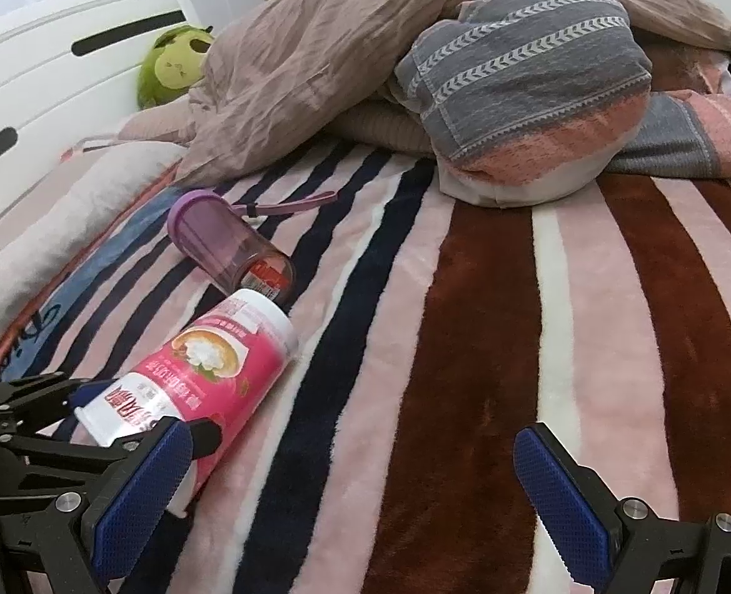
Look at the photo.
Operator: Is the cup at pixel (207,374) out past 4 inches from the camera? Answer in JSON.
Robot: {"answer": true}
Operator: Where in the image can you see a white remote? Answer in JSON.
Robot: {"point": null}
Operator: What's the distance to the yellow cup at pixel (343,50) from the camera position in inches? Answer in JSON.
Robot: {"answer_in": null}
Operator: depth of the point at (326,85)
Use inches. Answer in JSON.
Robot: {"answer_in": 16.7}
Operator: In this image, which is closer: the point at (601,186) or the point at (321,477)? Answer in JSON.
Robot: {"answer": "point at (321,477)"}
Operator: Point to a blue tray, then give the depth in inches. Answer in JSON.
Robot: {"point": null, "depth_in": null}
